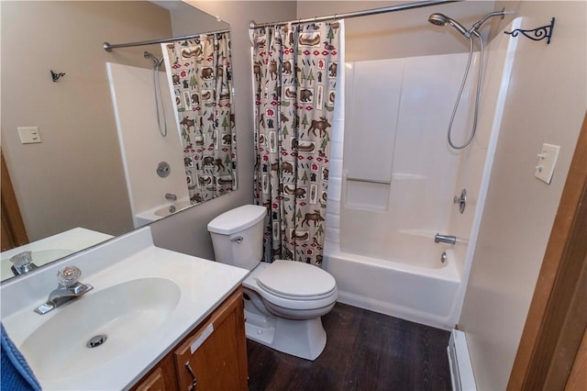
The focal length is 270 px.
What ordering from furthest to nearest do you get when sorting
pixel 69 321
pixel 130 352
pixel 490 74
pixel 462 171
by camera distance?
pixel 462 171, pixel 490 74, pixel 69 321, pixel 130 352

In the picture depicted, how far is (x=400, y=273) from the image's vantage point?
1.79 metres

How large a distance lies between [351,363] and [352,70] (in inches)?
86.7

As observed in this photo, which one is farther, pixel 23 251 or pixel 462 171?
pixel 462 171

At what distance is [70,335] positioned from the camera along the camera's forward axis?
81 centimetres

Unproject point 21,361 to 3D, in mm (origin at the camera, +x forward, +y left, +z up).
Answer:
(459, 463, -282)

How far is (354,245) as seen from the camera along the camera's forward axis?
2.59 m

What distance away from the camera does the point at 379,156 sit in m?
2.42

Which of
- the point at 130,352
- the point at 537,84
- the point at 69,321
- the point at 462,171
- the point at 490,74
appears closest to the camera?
the point at 130,352

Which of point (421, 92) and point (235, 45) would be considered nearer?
point (235, 45)

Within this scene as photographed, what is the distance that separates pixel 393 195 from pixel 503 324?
149 cm

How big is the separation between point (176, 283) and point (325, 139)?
1175 millimetres

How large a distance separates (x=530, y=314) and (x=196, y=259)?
1.15 m

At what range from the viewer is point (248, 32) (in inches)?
69.4

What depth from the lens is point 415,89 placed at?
2.19m

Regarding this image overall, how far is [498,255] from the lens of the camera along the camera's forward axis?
118cm

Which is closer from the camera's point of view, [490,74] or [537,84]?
[537,84]

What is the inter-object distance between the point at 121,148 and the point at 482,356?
1.80 m

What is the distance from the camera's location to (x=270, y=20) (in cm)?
198

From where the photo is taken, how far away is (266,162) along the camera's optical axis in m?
1.88

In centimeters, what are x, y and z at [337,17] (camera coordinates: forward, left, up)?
(156, -25, 103)

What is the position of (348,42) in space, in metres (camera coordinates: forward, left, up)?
(2.33, -0.47, 1.32)

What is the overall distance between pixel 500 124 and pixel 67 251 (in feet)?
6.49
